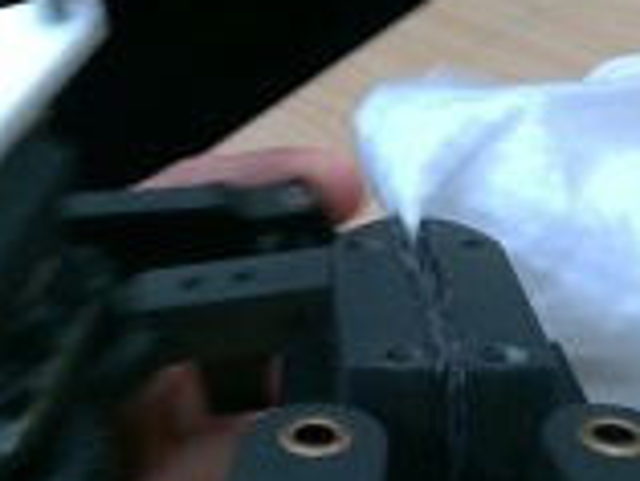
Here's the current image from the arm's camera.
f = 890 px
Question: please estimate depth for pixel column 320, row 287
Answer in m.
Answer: 0.171 m.

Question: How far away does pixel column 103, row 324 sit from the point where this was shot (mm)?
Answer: 164 mm.

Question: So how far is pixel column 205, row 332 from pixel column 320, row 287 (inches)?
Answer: 0.9 in.

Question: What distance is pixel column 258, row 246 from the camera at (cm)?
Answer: 18.4 cm.

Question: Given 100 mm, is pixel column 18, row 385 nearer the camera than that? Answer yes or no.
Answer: No.

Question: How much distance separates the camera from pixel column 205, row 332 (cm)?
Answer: 17.2 cm.

